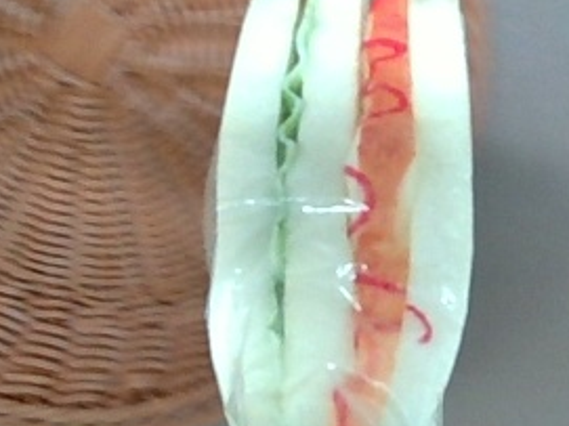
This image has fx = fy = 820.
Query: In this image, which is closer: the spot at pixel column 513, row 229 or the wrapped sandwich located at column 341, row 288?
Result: The wrapped sandwich located at column 341, row 288 is the nearer one.
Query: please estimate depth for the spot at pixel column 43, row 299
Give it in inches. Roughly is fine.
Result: It's about 14 in away.
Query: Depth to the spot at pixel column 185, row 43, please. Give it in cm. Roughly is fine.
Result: About 32 cm.
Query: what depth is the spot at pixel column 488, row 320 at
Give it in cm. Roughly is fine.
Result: Approximately 34 cm.
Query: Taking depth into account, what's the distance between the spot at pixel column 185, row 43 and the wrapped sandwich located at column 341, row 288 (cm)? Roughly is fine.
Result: My estimate is 20 cm.
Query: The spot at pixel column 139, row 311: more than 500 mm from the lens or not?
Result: no
